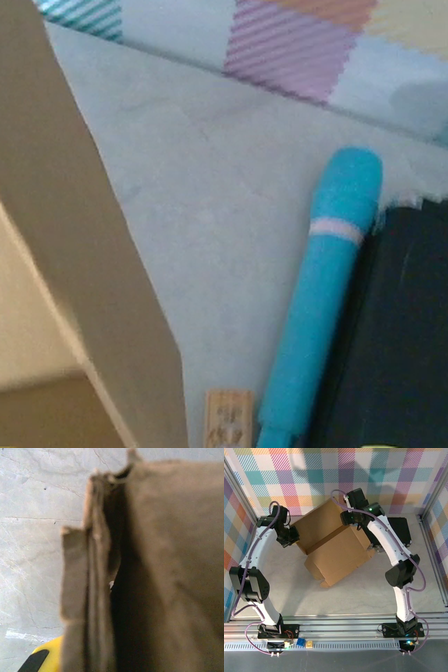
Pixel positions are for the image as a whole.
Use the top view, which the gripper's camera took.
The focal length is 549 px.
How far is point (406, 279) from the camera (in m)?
0.325
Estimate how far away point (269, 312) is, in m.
0.384
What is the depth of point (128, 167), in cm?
41.2
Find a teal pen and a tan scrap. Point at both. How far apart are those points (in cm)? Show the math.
Teal pen: at (316, 317), depth ≈ 35.1 cm
Tan scrap: at (226, 439), depth ≈ 34.3 cm
Offset in the image plane ≈ 9.6 cm
Depth offset = 35.1 − 34.3 = 0.8 cm
Distance = √(offset in the image plane² + depth offset²) = √(9.6² + 0.8²) = 9.6 cm
